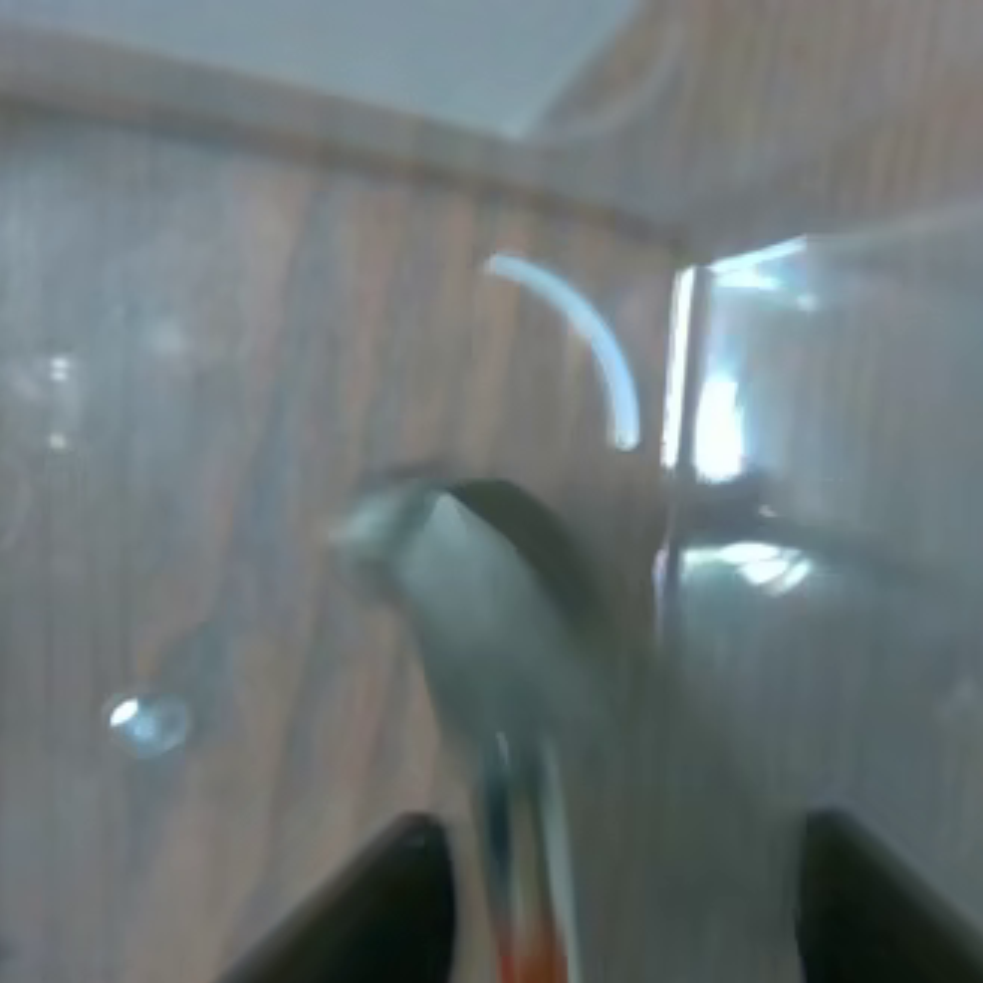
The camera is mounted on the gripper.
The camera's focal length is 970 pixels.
depth from camera for the container at [832, 279]
A rough figure will do.

179 mm.

Does the direction the gripper faces take it within 20 mm of the container at [832, 279]?

Nope.

